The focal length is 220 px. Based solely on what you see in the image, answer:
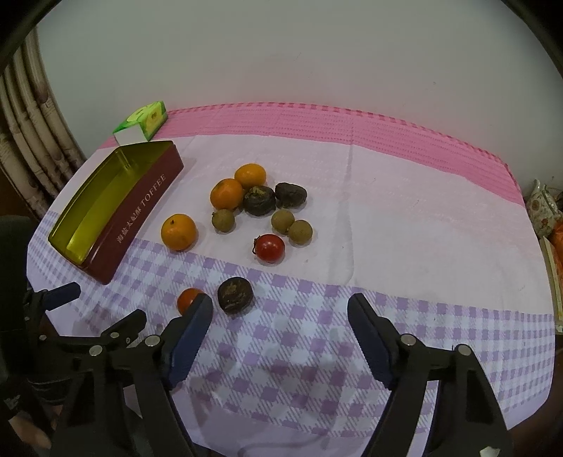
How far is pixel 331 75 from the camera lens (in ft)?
1.166

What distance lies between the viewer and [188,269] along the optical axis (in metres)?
0.219

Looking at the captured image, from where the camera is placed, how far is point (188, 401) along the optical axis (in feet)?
0.466

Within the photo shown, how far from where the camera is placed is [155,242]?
24.1cm

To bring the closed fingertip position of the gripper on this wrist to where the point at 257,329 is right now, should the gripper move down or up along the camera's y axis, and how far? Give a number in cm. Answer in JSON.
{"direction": "down", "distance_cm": 4.5}

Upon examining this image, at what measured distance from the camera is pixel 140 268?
22.1 centimetres

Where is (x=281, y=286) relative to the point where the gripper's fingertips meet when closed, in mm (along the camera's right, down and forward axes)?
(-1, 9, 75)

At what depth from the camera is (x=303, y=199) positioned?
24.4cm

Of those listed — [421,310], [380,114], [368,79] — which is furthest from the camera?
[380,114]

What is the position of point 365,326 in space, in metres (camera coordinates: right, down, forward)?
(0.039, 0.040, 0.089)

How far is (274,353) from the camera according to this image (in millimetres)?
169

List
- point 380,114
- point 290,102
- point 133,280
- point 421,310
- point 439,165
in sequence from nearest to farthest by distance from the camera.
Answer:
point 421,310 < point 133,280 < point 439,165 < point 380,114 < point 290,102

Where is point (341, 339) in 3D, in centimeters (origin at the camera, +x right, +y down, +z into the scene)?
(5.4, 8.8, 17.2)

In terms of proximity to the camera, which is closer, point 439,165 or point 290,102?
point 439,165

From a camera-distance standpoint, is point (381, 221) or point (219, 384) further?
point (381, 221)

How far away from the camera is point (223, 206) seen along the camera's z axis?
0.788 ft

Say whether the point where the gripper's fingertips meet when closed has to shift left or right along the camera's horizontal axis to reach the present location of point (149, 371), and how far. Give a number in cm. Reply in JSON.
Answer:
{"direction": "left", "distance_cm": 4.7}

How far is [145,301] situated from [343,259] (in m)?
0.219

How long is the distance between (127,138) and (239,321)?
501 millimetres

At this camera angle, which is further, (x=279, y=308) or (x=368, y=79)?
(x=368, y=79)

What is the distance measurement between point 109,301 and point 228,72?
520 mm

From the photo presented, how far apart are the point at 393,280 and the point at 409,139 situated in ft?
1.035

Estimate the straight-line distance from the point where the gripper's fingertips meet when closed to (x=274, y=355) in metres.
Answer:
0.076

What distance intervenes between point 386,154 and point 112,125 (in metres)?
0.929

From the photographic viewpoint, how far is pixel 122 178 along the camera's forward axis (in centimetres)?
33.2

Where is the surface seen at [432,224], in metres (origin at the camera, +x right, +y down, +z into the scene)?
(0.199, -0.019, 0.233)

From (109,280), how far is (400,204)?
39.6 centimetres
